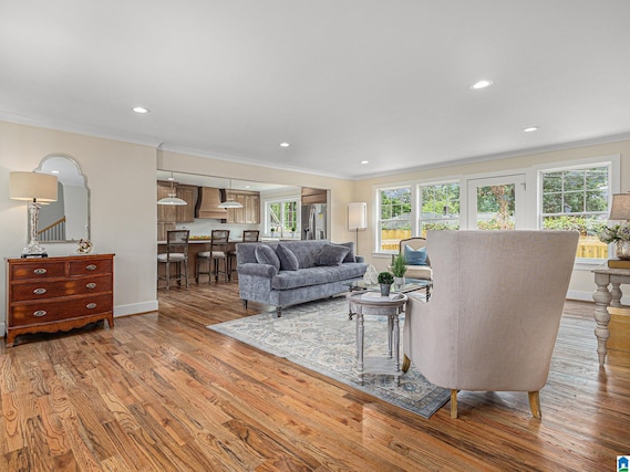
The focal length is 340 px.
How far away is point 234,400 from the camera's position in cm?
217

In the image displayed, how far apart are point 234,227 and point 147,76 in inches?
293

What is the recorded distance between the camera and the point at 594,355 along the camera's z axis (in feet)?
9.74

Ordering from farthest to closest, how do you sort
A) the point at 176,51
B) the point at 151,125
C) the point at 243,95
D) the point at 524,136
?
the point at 524,136 > the point at 151,125 > the point at 243,95 > the point at 176,51

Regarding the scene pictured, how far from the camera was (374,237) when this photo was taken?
7.63 meters

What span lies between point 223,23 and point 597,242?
5.77m

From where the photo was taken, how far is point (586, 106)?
11.6ft

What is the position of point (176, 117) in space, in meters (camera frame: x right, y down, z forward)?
(-1.54, -1.31, 3.70)

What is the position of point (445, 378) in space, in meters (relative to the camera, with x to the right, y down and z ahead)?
(0.74, 0.82, 1.96)

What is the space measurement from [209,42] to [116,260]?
10.4 ft

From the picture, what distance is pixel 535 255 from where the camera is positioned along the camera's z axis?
5.79 feet

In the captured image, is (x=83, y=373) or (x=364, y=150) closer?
(x=83, y=373)

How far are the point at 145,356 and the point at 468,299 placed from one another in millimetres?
2635

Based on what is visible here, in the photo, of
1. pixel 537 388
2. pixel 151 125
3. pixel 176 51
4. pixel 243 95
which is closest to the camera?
pixel 537 388

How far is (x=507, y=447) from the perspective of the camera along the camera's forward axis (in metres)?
1.72

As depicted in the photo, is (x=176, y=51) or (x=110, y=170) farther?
(x=110, y=170)

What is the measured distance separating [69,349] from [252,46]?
312 cm

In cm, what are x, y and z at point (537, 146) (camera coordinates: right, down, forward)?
(335, -135, 522)

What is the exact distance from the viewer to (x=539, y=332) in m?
1.89

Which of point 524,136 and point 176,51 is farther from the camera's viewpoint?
point 524,136

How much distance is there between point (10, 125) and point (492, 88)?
190 inches

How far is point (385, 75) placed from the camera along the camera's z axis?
2.76m

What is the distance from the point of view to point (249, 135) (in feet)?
14.5
